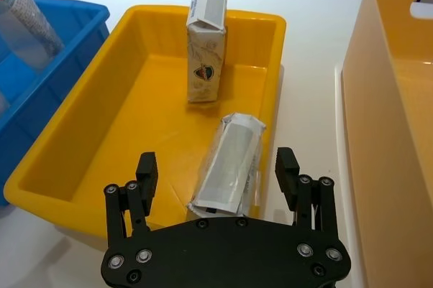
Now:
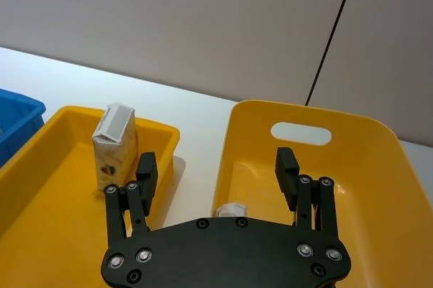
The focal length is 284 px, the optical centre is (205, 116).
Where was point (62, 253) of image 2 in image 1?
[165, 173]
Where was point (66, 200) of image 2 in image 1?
[153, 116]
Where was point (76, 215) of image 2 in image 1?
[169, 131]
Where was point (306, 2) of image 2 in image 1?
out of view
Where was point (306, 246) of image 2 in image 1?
on the gripper
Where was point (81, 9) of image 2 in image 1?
out of view
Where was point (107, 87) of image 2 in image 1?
out of view
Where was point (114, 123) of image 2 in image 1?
[210, 6]
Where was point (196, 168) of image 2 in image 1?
[297, 71]
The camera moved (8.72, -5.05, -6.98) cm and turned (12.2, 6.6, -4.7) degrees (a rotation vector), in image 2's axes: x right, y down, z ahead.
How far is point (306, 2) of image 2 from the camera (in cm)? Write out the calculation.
In image 1: out of view, so can't triangulate
Depth by eye ≈ 42.0 cm
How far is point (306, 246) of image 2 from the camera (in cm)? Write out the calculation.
In image 1: it moves with the camera, so can't triangulate
Depth by eye ≈ 10.9 cm
